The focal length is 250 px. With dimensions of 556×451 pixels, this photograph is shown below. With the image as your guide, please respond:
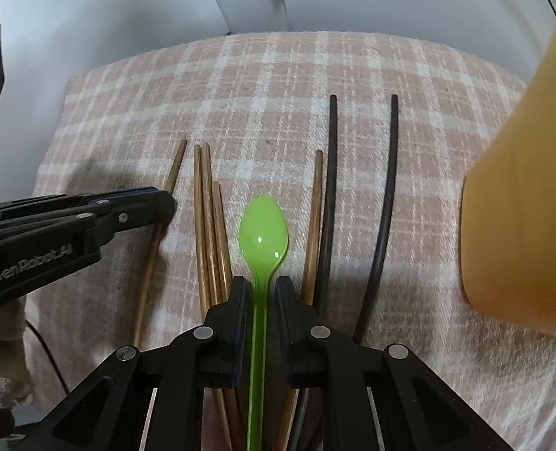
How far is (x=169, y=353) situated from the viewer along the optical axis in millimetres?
63

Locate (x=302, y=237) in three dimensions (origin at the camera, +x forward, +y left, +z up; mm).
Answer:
(128, -12, -6)

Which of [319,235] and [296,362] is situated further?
[319,235]

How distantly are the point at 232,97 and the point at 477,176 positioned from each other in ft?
0.520

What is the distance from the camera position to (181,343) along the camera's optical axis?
0.068 m

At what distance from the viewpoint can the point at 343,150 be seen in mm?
134

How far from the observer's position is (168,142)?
157 mm

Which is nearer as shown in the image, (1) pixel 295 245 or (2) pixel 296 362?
(2) pixel 296 362

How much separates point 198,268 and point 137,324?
0.058 metres

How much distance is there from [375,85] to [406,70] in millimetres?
33

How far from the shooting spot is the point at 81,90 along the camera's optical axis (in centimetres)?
20.4

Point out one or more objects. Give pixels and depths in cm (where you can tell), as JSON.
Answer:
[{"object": "cup", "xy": [526, 200]}, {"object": "green spoon", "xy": [264, 233], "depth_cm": 12.6}]

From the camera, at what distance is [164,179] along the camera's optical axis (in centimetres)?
15.1

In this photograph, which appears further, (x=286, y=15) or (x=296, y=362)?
(x=286, y=15)

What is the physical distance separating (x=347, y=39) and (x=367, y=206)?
13.7cm

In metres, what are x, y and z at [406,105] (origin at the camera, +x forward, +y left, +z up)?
(0.134, -0.083, 0.075)

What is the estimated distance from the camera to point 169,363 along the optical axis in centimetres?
5.9

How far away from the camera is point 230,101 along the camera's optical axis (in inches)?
6.14
